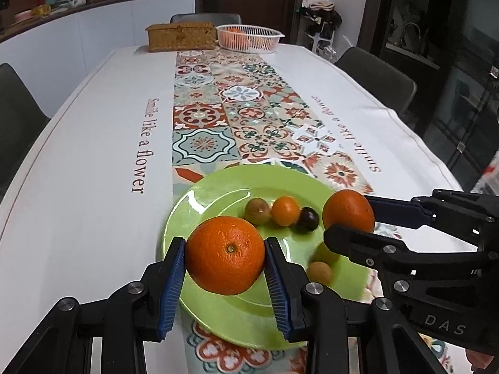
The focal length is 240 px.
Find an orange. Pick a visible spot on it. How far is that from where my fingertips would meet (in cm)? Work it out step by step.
Where the fingertips would meet: pixel (224, 245), depth ≈ 13.1 cm
Orange: pixel (223, 254), depth ≈ 9.4 cm
Ahead = object depth − fingertip depth = 9.4 − 13.1 = -3.7 cm
Right of the fingertips ≈ 0.0 cm
Down from the fingertips ≈ -0.6 cm
Straight-line distance = √(ahead² + right² + down²) = √((-3.7)² + 0.0² + (-0.6)²) = 3.7 cm
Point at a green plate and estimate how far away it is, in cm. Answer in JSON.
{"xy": [243, 319], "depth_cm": 17.7}
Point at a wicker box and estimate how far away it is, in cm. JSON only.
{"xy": [183, 35], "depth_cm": 73.0}
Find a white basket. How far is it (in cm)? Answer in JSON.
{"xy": [254, 39], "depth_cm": 74.6}
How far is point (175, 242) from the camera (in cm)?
11.1
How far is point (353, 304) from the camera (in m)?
0.069
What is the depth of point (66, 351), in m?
0.043
